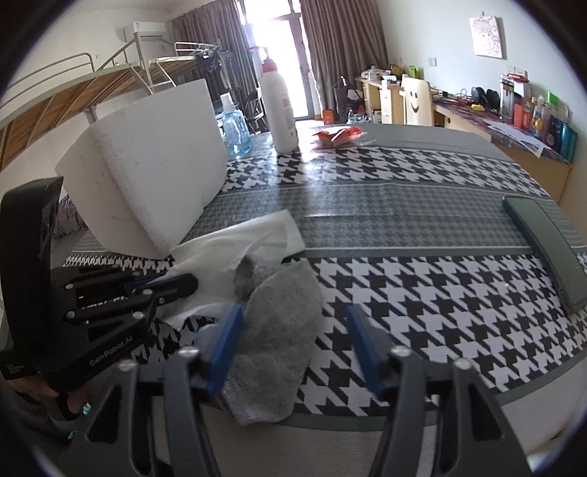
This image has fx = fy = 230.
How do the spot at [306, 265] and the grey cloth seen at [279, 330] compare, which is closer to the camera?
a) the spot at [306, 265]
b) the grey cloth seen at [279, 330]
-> b
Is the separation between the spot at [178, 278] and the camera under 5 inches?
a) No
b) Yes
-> a
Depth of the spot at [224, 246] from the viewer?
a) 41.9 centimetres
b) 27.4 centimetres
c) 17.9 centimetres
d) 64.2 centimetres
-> c
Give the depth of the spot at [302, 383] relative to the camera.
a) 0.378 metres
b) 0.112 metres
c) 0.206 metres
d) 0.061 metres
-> b
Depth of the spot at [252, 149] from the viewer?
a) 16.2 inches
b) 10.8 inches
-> a
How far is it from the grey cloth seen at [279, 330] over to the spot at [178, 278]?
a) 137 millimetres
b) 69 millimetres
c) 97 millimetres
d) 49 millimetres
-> c
